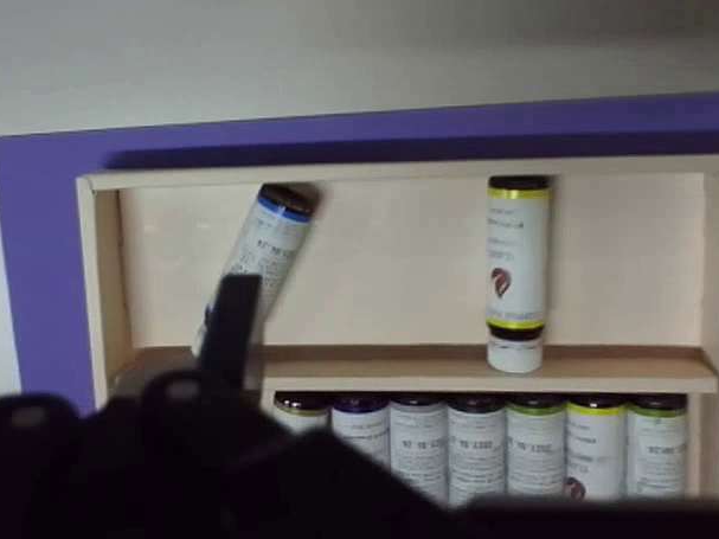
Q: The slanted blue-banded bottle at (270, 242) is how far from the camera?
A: Approximately 34.3 cm.
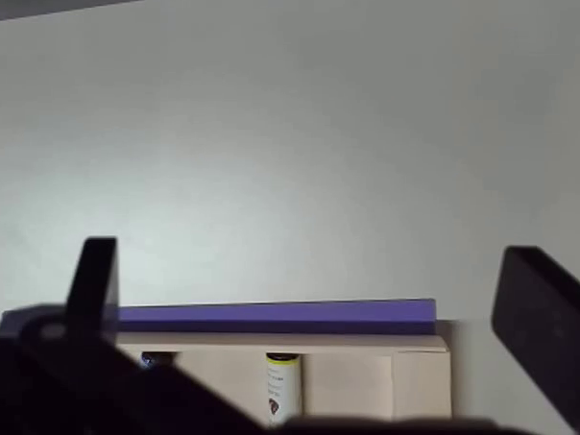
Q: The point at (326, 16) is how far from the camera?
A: Approximately 46.9 cm.
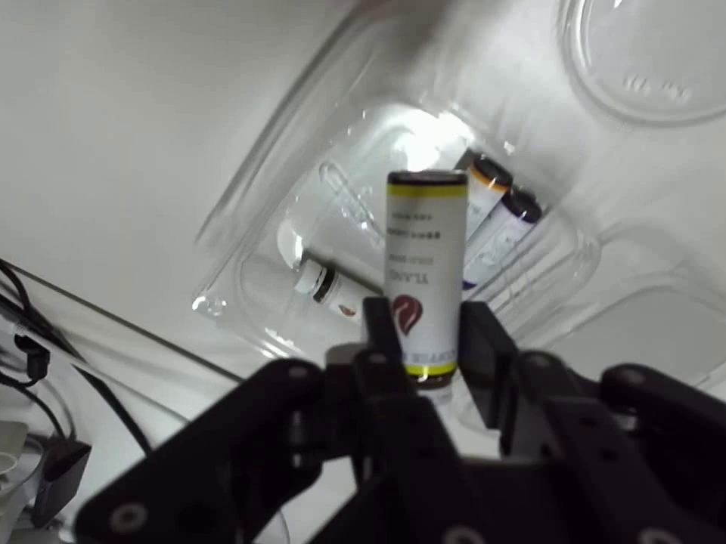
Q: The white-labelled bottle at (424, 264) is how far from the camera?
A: Approximately 15.9 cm.
